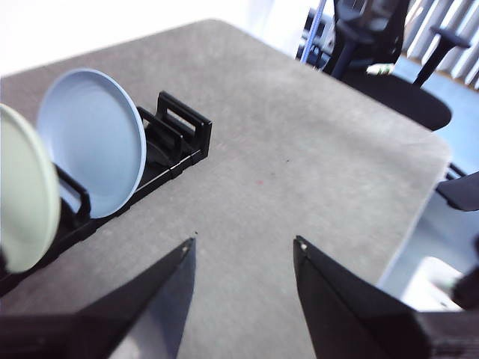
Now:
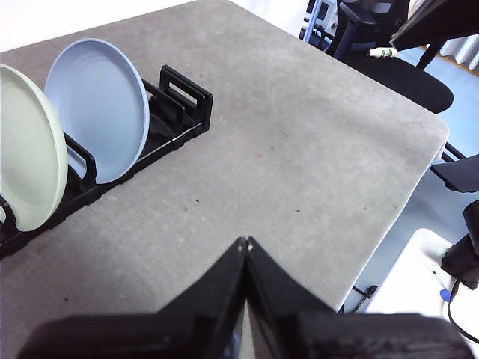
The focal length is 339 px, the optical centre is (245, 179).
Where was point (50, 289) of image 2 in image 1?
hidden
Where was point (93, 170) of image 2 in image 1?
[87, 204]
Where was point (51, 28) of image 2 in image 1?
[47, 53]
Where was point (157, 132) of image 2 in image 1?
[155, 161]
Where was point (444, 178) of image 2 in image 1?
[447, 196]
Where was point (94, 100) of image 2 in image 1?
[89, 131]
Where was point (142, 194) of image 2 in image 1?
[139, 226]
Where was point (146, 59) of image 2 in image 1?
[143, 83]
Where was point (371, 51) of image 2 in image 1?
[369, 68]
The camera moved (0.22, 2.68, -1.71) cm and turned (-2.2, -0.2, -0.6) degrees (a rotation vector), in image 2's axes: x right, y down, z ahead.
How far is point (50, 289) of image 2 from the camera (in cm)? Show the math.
Match in image 1: hidden, so can't triangulate
Depth: about 40.5 cm
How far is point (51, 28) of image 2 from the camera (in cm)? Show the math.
Match in image 1: (47, 53)
Lens distortion: small
Corrected for the turn = (47, 53) rotated by (2.2, 0.2, 0.6) degrees = (47, 36)
Shift in y = 36 - 28 = 8 px, too small to triangulate
Depth: about 74.0 cm
